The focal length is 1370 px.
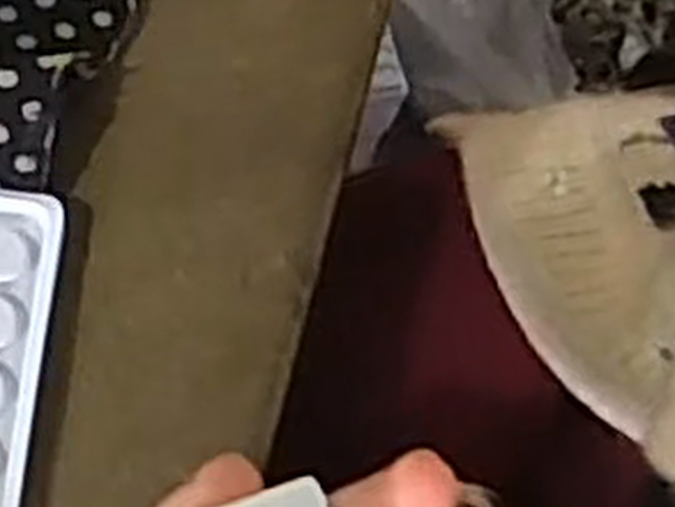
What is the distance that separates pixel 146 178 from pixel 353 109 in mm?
57

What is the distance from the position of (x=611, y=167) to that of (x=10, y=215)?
0.686 feet

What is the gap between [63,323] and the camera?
1.015 feet

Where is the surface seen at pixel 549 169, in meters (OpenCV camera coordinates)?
(0.065, -0.027, 0.445)

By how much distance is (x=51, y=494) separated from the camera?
29.5cm

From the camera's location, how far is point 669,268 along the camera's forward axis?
39.7 centimetres

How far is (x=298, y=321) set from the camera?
320mm

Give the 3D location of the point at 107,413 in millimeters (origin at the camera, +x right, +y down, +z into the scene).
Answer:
(-51, 36, 304)

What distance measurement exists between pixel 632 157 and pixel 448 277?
6.8cm

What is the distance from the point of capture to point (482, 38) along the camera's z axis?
94.2 cm

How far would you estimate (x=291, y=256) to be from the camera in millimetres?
325

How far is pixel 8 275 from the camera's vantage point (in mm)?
302

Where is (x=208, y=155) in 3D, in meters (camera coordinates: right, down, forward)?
(-0.031, -0.024, 0.332)

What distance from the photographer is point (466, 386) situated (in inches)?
16.54

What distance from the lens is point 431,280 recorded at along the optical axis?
45.5cm
